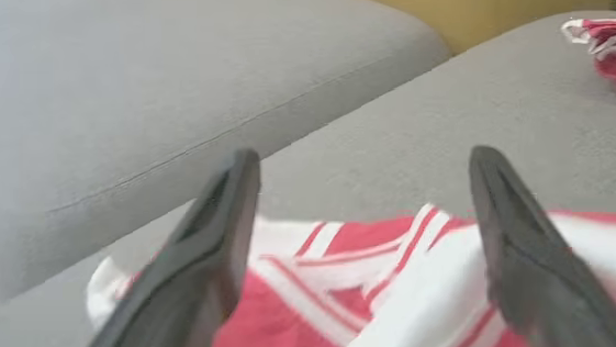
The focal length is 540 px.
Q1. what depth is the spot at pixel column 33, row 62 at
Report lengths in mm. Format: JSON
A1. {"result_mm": 706}

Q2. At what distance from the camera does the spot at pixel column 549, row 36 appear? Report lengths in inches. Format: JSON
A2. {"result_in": 20}

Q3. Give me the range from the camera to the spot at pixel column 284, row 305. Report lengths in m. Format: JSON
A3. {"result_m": 0.23}

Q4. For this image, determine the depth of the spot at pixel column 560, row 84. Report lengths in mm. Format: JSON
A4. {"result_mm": 408}

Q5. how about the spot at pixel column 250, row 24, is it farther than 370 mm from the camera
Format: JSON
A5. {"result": true}

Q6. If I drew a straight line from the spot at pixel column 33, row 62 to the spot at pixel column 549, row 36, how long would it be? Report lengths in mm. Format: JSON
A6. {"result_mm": 624}

